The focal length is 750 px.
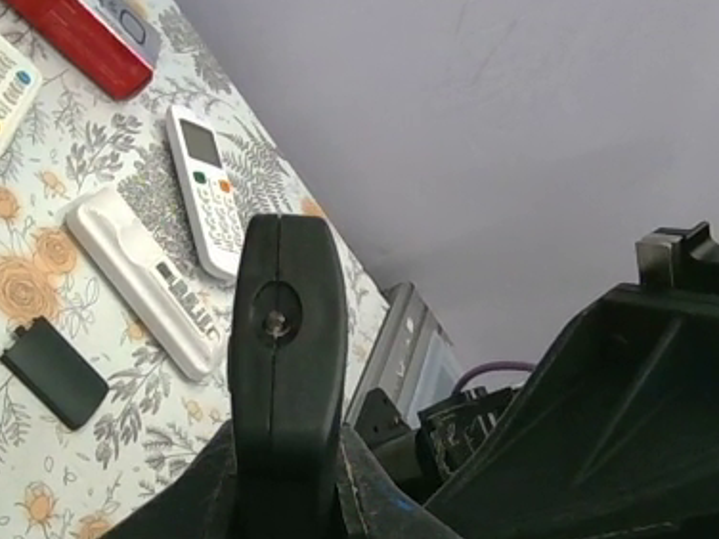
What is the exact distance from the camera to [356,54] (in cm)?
72.9

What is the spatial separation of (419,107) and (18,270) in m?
0.445

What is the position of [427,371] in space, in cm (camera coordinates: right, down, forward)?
(7.0, 10.7, 78.6)

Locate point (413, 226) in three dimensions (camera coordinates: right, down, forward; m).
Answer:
(0.055, -0.043, 0.796)

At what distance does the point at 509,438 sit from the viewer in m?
0.175

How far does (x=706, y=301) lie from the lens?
17.9 cm

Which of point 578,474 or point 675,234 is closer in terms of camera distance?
point 578,474

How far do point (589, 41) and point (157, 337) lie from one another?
18.05 inches

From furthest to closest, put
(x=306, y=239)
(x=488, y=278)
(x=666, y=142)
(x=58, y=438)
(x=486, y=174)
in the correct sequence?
(x=488, y=278) > (x=486, y=174) > (x=666, y=142) > (x=58, y=438) > (x=306, y=239)

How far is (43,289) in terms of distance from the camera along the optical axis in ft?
1.337

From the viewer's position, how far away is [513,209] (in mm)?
767

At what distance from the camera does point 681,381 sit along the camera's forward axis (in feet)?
0.567

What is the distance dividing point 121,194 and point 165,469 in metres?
0.192

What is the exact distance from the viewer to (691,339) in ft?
0.568

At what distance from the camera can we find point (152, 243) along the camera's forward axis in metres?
0.475

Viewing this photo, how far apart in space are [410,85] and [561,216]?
195 millimetres

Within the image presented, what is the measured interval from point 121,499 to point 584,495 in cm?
30.0

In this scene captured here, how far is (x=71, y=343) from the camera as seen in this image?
0.407 metres

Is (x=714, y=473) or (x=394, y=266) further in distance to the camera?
(x=394, y=266)

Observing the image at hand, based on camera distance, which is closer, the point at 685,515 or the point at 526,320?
the point at 685,515

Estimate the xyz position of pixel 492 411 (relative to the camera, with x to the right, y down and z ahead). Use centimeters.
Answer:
(9.0, 9.7, 51.1)

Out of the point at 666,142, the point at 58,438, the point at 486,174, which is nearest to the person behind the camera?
the point at 58,438

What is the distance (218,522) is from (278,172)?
63.2 centimetres
